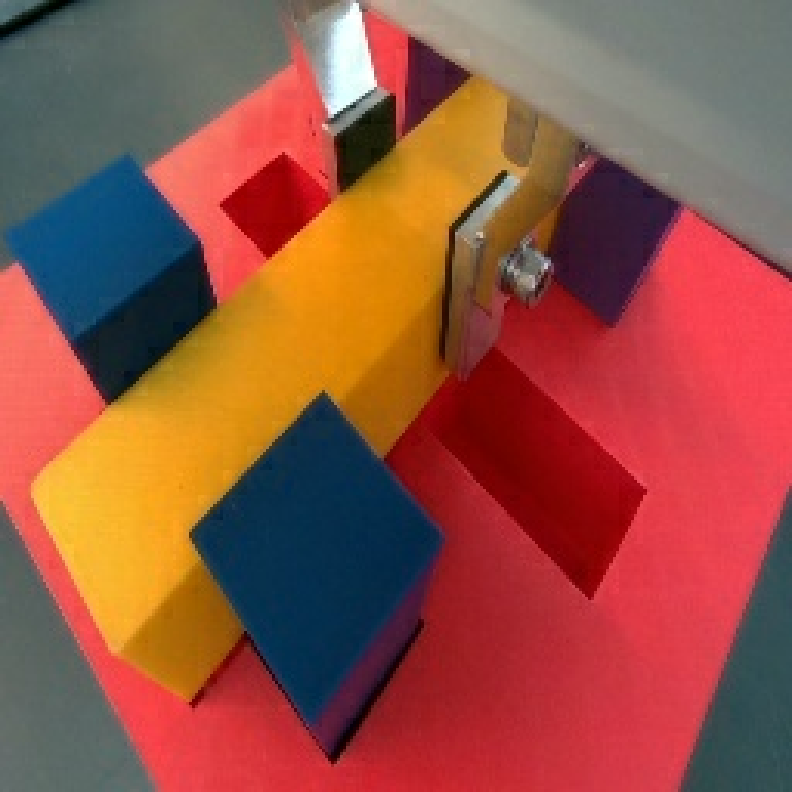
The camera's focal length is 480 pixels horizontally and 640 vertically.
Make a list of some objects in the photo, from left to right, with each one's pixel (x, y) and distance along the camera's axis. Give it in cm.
blue block: [112, 261]; 10.1 cm
blue block: [323, 558]; 7.8 cm
purple block: [431, 75]; 17.3 cm
red board with slots: [607, 505]; 16.1 cm
purple block: [611, 230]; 15.1 cm

